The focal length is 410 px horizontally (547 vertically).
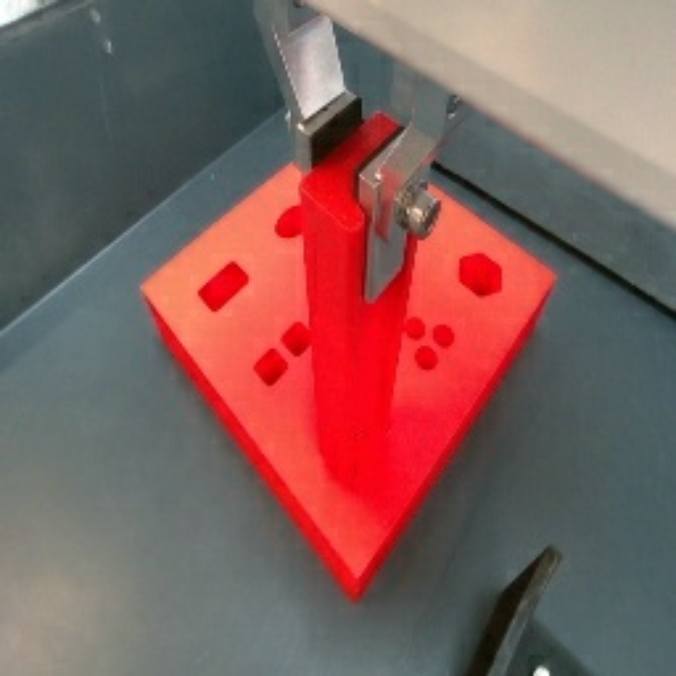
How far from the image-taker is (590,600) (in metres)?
0.253

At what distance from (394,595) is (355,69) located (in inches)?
16.36

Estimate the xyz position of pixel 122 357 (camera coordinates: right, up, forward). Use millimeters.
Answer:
(-174, -13, 344)

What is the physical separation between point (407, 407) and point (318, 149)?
162mm

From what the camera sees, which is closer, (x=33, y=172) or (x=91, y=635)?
(x=91, y=635)

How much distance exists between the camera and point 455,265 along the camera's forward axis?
317 mm

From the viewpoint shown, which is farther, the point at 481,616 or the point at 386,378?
the point at 481,616

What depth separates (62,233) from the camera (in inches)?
14.66

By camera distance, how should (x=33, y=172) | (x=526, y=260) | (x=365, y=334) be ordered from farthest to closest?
(x=33, y=172) > (x=526, y=260) > (x=365, y=334)

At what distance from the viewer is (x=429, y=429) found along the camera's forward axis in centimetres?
25.4

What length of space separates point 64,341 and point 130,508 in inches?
5.60

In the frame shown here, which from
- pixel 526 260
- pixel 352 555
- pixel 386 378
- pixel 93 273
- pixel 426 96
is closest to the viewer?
pixel 426 96

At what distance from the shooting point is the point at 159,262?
39.5 centimetres

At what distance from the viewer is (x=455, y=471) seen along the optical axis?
29.3 centimetres

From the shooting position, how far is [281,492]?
10.39 inches

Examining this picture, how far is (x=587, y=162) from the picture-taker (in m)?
0.067

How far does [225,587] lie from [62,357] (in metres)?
0.210

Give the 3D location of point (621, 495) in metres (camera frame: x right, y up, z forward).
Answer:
(0.202, -0.082, 0.283)

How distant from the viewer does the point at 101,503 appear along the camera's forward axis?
0.287 meters

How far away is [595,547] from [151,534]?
0.966 feet

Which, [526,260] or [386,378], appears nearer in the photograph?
[386,378]

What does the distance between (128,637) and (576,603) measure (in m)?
0.276

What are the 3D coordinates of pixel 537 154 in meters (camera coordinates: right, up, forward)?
(0.195, 0.130, 0.386)
